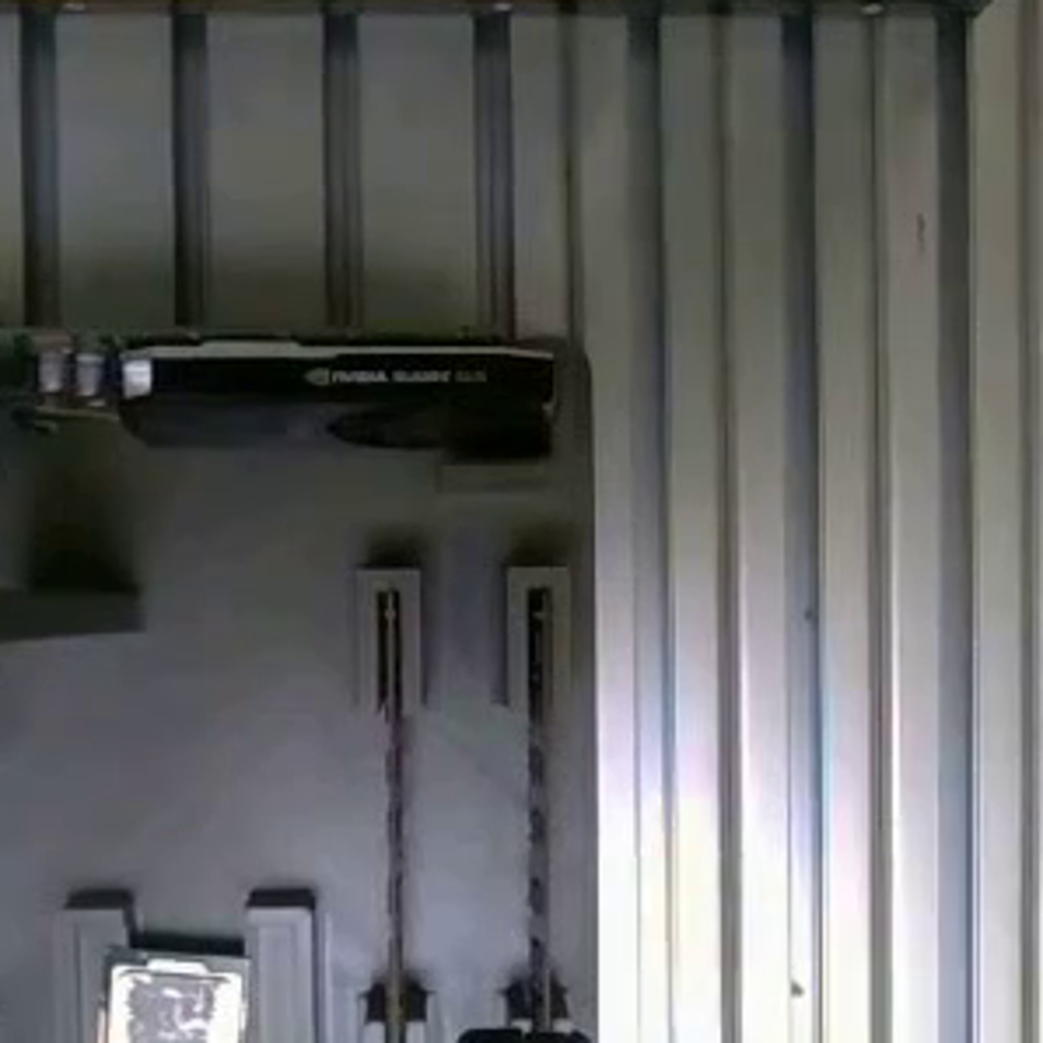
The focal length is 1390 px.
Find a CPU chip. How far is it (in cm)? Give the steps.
Position in the image: (176, 1023)
Opposite edges: (99, 1021), (246, 1028)
Apparent span = √((246 - 99)² + (1028 - 1021)²) = 147 px
Real span ≈ 3.7 cm
Depth = focal length × real span / apparent span = 1390 × 3.7 / 147 = 35.0 cm
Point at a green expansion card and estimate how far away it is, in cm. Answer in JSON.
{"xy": [183, 390], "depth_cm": 27.6}
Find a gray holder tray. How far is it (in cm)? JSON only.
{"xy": [218, 701], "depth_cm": 35.3}
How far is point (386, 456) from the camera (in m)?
0.350
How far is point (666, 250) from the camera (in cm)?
35.5
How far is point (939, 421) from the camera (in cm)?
35.9
